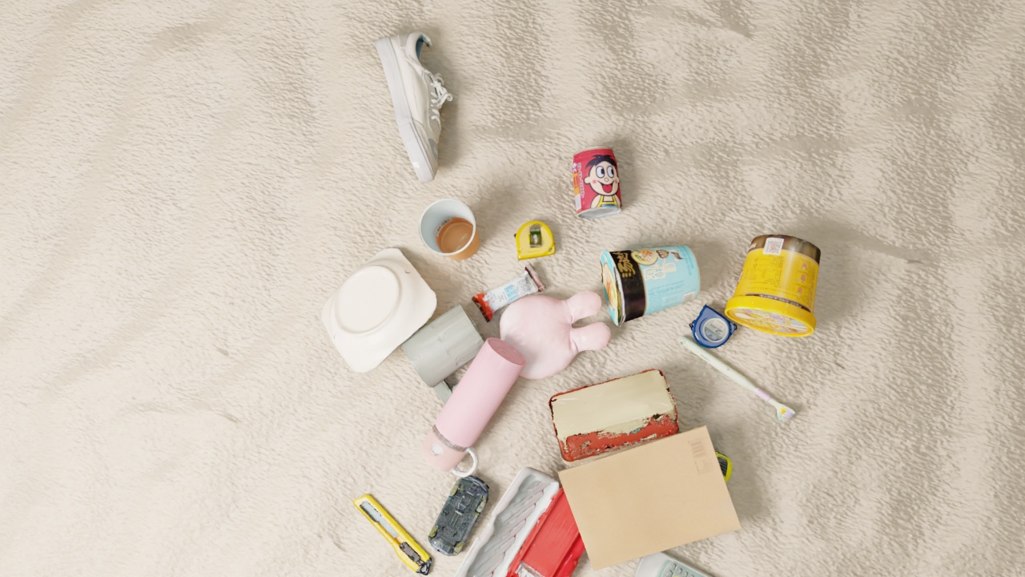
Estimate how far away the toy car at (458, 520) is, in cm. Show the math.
Edges: (479, 477), (440, 552)
Actual size across the line of sight ≈ 12.2 cm
Apparent size = √((479 - 440)² + (552 - 477)²) = 85 px
Focal length ≈ 730 px
Distance from the camera = focal length × actual size / apparent size = 730 × 12.2 / 85 = 104.8 cm
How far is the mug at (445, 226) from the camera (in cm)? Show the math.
Edges: (450, 198), (450, 258)
Actual size across the line of sight ≈ 8.5 cm
Apparent size = 258 - 198 = 60 px
Distance from the camera = focal length × actual size / apparent size = 730 × 8.5 / 60 = 103.4 cm
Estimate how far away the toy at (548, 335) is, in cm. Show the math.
Edges: (499, 333), (610, 333)
Actual size across the line of sight ≈ 16.1 cm
Apparent size = 610 - 499 = 111 px
Distance from the camera = focal length × actual size / apparent size = 730 × 16.1 / 111 = 105.9 cm
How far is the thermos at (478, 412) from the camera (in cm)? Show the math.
Edges: (510, 345), (433, 465)
Actual size across the line of sight ≈ 20.1 cm
Apparent size = √((510 - 433)² + (465 - 345)²) = 143 px
Distance from the camera = focal length × actual size / apparent size = 730 × 20.1 / 143 = 102.6 cm
